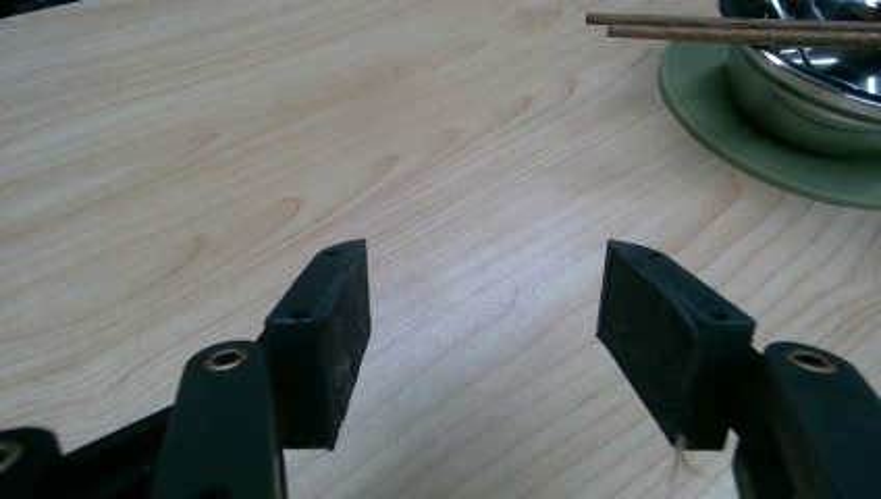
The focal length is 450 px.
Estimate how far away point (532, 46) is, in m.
0.275
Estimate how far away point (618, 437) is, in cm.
14.7
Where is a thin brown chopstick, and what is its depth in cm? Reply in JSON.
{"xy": [719, 30], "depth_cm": 19.6}
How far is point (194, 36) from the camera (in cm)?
27.6
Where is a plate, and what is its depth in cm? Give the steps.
Pixel: (840, 181)
Edges: (663, 56), (867, 209)
Size in the image = sqrt((867 - 663)^2 + (209 - 56)^2) = 255 px
Physical size ≈ 12.9 cm
Depth = focal length * physical size / size in the image = 450 * 12.9 / 255 = 22.8 cm
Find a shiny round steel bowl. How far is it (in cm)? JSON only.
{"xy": [805, 88], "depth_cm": 18.2}
